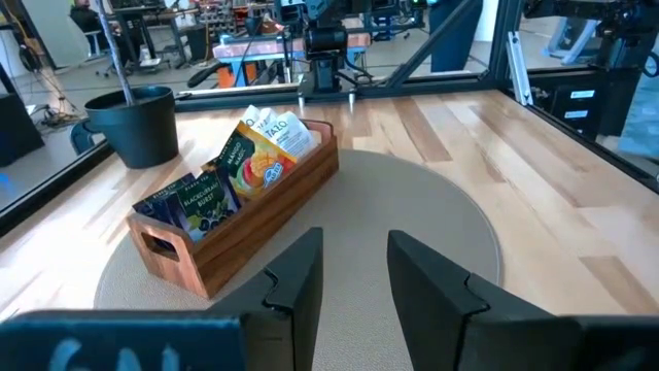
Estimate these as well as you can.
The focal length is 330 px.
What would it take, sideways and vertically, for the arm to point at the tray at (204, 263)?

11.4 centimeters to the left; 9.3 centimeters down

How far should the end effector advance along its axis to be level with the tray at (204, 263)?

13.6 centimeters

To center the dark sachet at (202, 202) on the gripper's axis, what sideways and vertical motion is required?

12.8 centimeters to the left; 5.9 centimeters down

